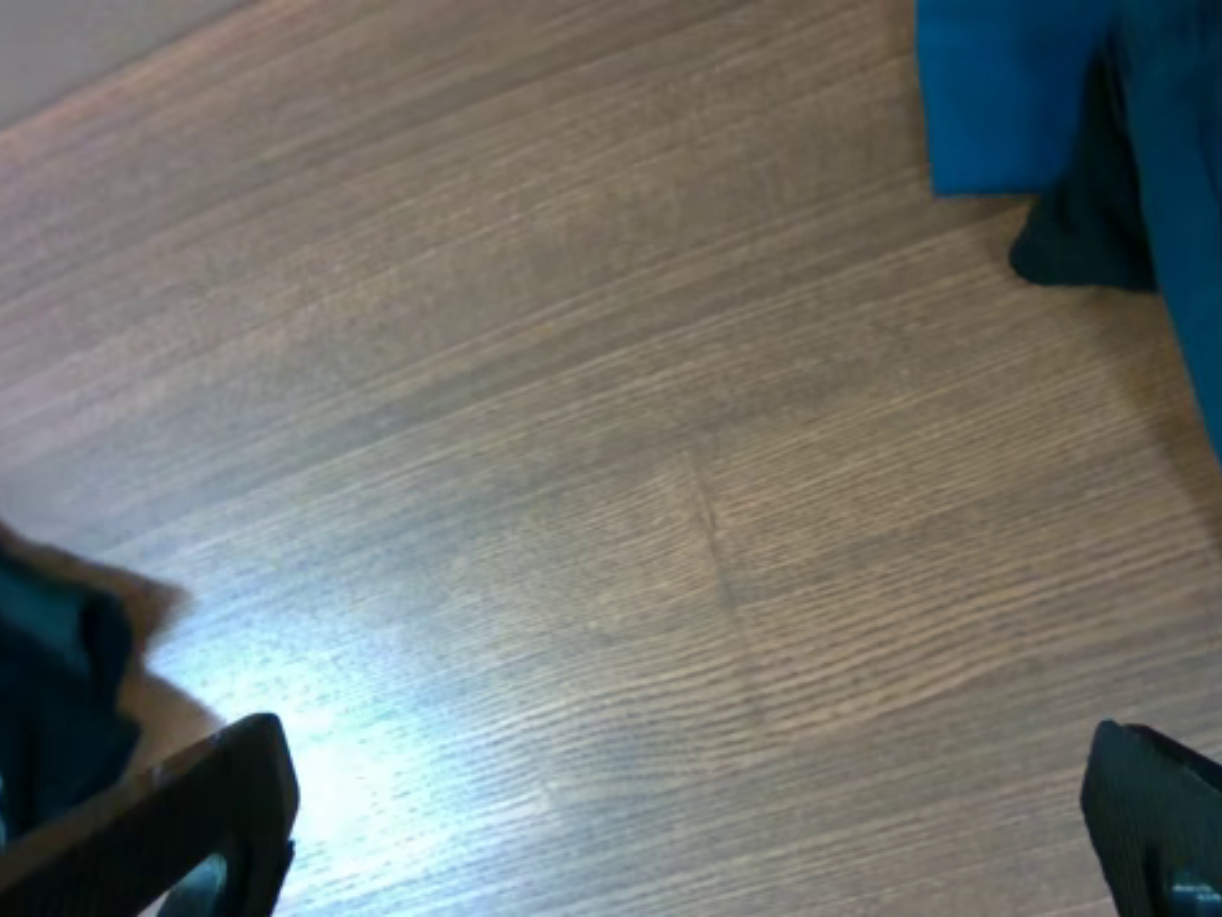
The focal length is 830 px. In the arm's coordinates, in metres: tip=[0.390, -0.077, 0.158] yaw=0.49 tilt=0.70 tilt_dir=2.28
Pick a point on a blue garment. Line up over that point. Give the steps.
Blue garment: pixel (1006, 49)
Spot straight below the gripper: (808, 705)
Error right in the image ≈ 0.075 m
Error up in the image ≈ 0.215 m
Image right, in the arm's axes = (cos(yaw), sin(yaw)) = (cos(0.49), sin(0.49)) = (0.882, 0.471)
Image up, in the arm's axes = (-sin(yaw), cos(yaw)) = (-0.471, 0.882)
Move = error right · image right + error up · image up = 0.075 · (0.882, 0.471) + 0.215 · (-0.471, 0.882) = (-0.035, 0.225) m
Goal = tip + move = (0.390, -0.077) + (-0.035, 0.225) = (0.355, 0.148) m
Distance to move = √((-0.035)² + 0.225²) = 0.228 m
Lined up before moving (within 0.02 m)? 0.228 ≥ 0.02, so no
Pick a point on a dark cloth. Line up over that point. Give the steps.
Dark cloth: pixel (16, 638)
Spot straight below the gripper: (808, 705)
Error right in the image ≈ -0.306 m
Error up in the image ≈ 0.021 m
Image right, in the arm's axes = (cos(yaw), sin(yaw)) = (cos(0.49), sin(0.49)) = (0.882, 0.471)
Image up, in the arm's axes = (-sin(yaw), cos(yaw)) = (-0.471, 0.882)
Move = error right · image right + error up · image up = -0.306 · (0.882, 0.471) + 0.021 · (-0.471, 0.882) = (-0.280, -0.126) m
Goal = tip + move = (0.390, -0.077) + (-0.280, -0.126) = (0.110, -0.203) m
Distance to move = √((-0.280)² + (-0.126)²) = 0.307 m
Lined up before moving (within 0.02 m)? 0.307 ≥ 0.02, so no
